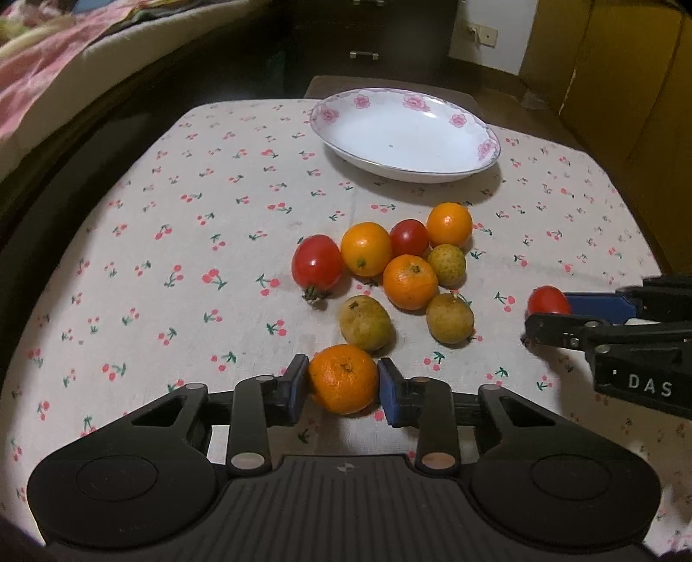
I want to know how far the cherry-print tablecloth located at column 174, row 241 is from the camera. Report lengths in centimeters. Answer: 21.6 cm.
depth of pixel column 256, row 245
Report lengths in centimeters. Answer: 21.8 cm, roughly.
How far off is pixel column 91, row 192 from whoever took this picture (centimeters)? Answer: Somewhere near 24.3 cm.
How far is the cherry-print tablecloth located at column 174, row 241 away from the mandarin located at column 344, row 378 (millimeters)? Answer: Straight line: 168 mm.
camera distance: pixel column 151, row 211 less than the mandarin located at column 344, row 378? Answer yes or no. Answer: No.
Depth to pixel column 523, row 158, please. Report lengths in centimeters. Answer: The depth is 31.9 cm.
